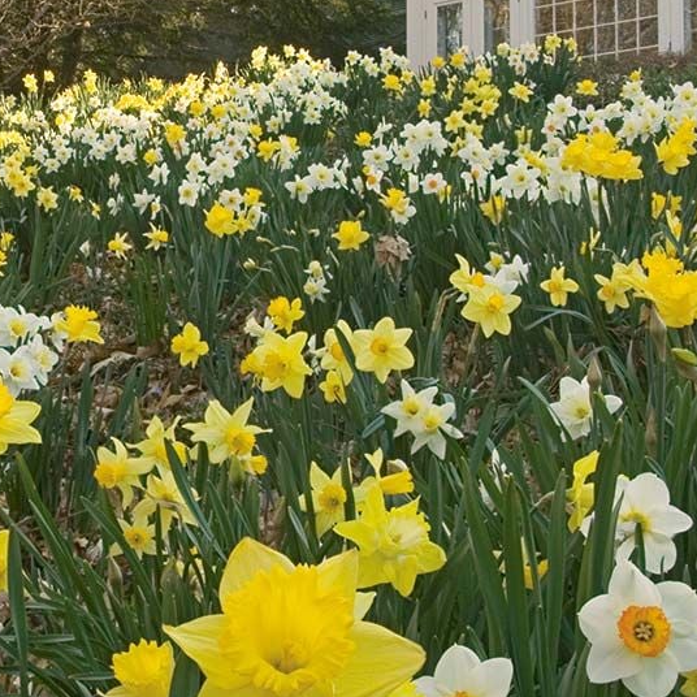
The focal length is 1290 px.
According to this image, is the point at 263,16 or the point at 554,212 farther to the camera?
the point at 263,16

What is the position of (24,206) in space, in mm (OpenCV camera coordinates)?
(-1294, -566, 5083)

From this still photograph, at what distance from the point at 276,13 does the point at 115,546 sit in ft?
59.0

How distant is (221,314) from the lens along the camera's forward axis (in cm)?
383

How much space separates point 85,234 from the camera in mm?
4558

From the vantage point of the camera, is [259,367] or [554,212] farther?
[554,212]

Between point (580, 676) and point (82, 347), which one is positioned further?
point (82, 347)

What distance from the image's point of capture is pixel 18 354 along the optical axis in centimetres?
237

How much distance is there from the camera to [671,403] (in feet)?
6.12

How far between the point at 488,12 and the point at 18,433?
56.0ft

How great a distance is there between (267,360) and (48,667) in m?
0.56

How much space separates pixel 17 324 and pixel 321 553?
1390 millimetres

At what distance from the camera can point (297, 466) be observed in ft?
5.96

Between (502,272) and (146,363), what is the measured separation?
0.83m

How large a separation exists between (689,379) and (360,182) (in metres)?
2.60

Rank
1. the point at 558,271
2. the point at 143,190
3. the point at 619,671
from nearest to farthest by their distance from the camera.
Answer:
the point at 619,671 → the point at 558,271 → the point at 143,190

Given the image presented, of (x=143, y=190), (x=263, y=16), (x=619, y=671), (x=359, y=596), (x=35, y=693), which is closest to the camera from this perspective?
(x=359, y=596)

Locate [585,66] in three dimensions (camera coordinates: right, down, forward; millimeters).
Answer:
(2078, -2466, 11262)

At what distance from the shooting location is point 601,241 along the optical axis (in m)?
3.22

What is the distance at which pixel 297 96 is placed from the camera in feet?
22.5

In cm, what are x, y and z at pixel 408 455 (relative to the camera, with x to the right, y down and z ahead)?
(10, 17, 215)

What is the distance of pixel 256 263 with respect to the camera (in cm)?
383

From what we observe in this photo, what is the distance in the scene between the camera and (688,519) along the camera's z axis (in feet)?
3.81
